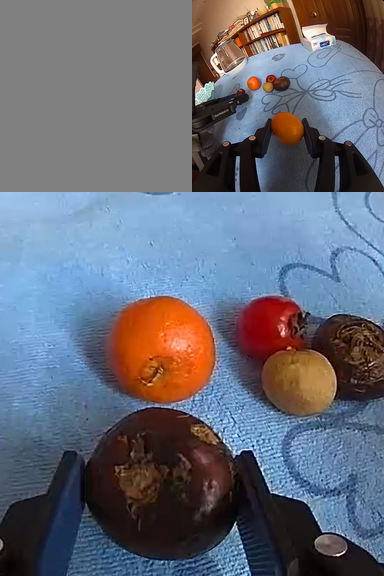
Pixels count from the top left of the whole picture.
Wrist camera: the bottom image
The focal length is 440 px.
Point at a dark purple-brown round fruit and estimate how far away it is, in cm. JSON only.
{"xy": [162, 484], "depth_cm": 10.5}
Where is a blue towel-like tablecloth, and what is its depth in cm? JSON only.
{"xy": [17, 258], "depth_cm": 21.6}
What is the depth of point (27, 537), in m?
0.082
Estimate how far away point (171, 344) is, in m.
0.144
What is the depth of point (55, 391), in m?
0.165
